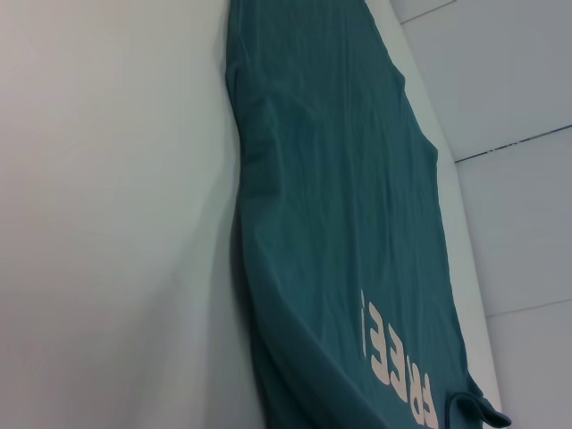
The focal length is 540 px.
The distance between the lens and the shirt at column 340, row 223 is 37.6 centimeters.
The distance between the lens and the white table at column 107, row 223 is 17.5 centimeters.
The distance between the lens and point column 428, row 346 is 51.3 centimeters.
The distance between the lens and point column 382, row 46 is 70.6 centimeters.
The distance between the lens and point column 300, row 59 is 39.4 centimeters.
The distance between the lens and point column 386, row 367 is 38.5 centimeters.
